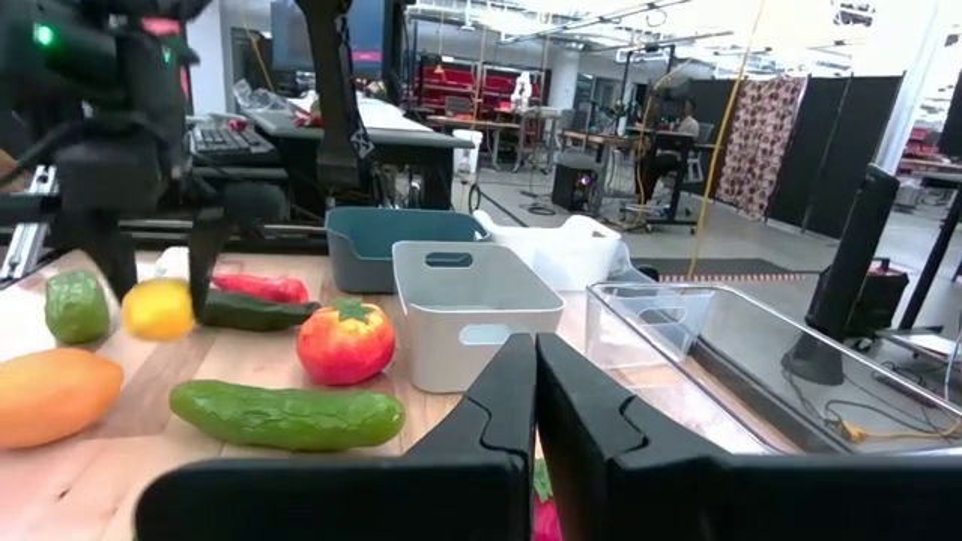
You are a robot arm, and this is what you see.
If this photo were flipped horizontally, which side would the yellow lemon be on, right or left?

right

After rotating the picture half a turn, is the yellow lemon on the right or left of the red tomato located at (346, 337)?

right

